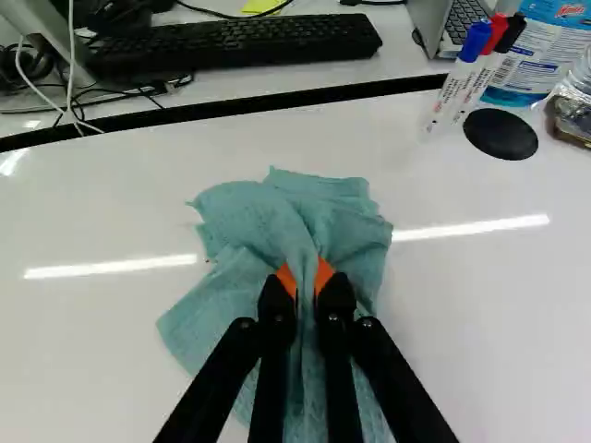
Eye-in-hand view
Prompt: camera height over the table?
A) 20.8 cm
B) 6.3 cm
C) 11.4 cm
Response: A)

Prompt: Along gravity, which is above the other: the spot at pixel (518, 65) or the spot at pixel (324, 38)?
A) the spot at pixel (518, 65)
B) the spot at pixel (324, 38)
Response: A)

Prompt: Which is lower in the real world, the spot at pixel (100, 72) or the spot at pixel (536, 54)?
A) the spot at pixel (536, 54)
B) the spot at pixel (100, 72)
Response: B)

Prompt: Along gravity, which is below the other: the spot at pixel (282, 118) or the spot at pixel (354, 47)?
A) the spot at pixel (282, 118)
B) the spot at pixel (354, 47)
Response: A)

